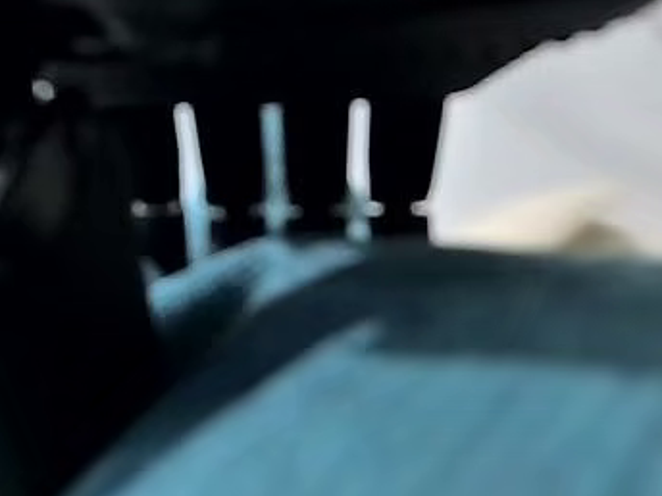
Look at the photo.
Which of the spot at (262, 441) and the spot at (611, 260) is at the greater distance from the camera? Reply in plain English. The spot at (611, 260) is deeper.
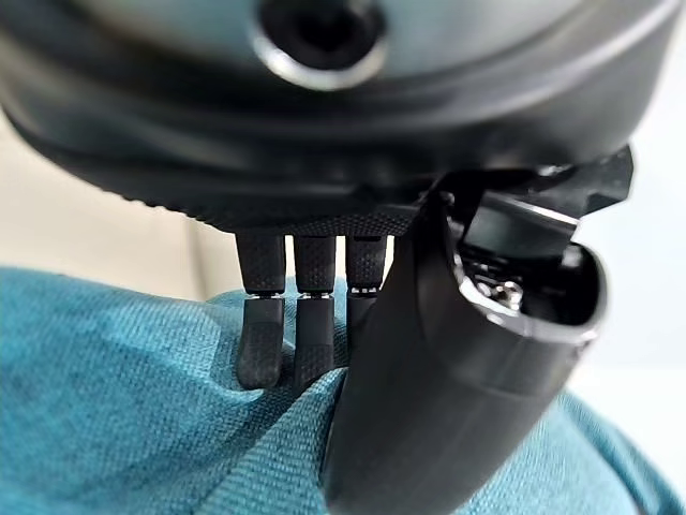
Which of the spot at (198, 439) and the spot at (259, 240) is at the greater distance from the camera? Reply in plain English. The spot at (259, 240) is deeper.
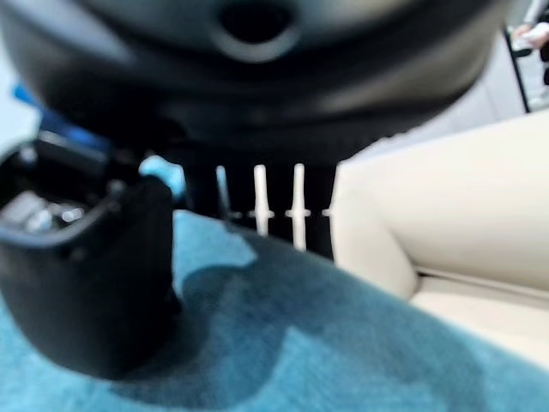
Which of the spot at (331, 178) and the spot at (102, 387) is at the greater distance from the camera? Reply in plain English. The spot at (331, 178) is deeper.
